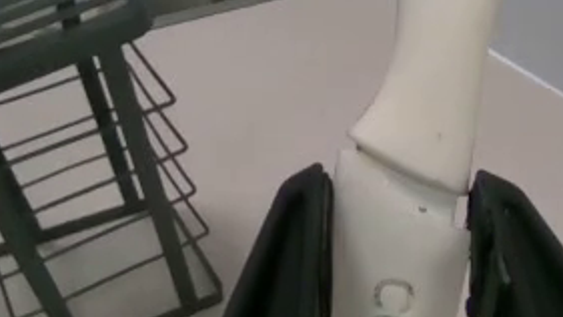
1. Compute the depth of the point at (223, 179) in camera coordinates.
approx. 53.7 cm
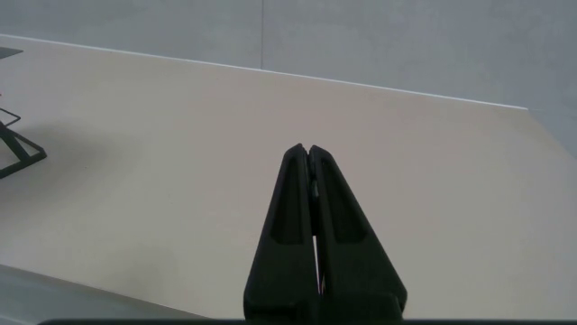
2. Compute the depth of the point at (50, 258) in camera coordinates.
approx. 31.7 cm
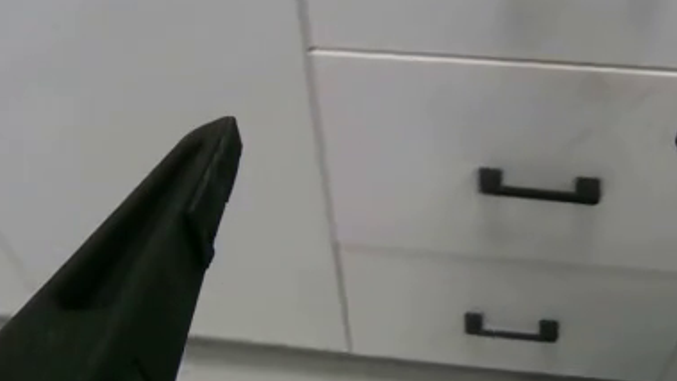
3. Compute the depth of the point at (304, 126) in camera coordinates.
approx. 49.3 cm
